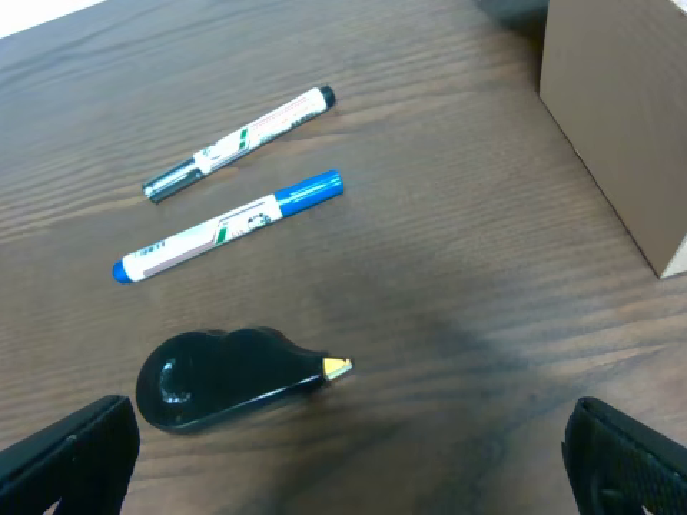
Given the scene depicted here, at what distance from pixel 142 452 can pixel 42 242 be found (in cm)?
17.9

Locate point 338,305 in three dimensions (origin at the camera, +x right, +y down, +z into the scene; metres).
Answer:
(-0.002, 0.023, 0.228)

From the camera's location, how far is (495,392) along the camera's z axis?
18.8cm

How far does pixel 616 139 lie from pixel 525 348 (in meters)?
0.099

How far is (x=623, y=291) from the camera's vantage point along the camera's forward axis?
0.198 m

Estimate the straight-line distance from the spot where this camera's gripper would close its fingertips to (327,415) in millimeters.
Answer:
110

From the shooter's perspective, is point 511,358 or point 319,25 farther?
point 319,25

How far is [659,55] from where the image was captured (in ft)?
0.512

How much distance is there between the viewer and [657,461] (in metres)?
0.067

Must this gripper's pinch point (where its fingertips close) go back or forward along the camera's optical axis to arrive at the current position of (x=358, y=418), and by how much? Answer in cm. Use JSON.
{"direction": "forward", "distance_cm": 10.0}

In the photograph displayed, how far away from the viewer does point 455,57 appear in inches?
12.35

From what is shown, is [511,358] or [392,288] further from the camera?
[392,288]

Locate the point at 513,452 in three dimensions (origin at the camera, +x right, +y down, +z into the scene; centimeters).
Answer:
(6.4, 7.4, 17.4)

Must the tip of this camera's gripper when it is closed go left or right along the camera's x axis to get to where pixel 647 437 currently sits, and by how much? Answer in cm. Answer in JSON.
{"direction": "right", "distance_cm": 5.0}

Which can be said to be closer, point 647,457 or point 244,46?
point 647,457

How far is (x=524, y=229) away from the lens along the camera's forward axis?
0.227 m

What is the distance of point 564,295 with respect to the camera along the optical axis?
7.99 inches

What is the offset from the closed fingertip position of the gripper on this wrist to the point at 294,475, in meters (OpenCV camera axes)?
(-0.020, 0.055, 0.094)

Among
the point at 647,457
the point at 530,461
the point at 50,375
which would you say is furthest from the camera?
the point at 50,375

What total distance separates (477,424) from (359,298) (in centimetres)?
7.9

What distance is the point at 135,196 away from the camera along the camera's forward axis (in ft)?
1.029

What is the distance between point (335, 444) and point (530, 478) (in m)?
0.075

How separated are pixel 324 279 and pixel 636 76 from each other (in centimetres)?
15.8

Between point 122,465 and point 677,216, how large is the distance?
19.7 cm

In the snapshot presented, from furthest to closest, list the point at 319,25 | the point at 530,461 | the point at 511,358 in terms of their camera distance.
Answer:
the point at 319,25 → the point at 511,358 → the point at 530,461

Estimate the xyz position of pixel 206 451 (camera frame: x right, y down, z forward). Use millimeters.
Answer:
(-60, 85, 204)

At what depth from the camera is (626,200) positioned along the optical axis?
0.678 feet
